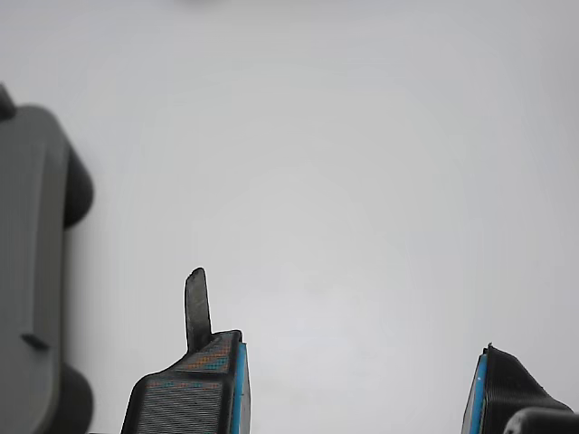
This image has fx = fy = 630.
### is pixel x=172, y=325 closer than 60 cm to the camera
Yes.

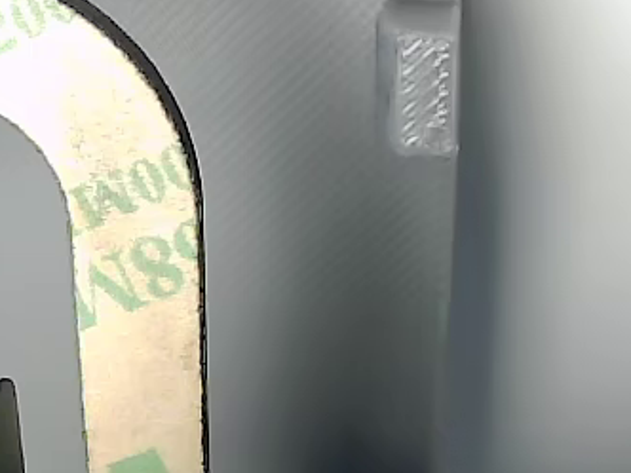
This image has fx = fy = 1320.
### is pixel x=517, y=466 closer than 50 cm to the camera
Yes.

